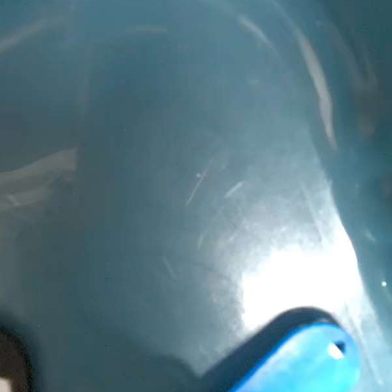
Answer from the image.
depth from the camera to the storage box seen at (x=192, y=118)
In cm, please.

around 8.0cm

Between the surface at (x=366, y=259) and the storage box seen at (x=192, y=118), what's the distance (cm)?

around 4.6cm

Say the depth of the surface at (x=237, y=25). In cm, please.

around 7.5cm

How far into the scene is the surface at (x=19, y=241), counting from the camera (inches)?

around 3.3in

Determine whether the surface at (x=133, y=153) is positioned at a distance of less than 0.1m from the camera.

yep

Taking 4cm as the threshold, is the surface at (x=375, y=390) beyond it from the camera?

yep

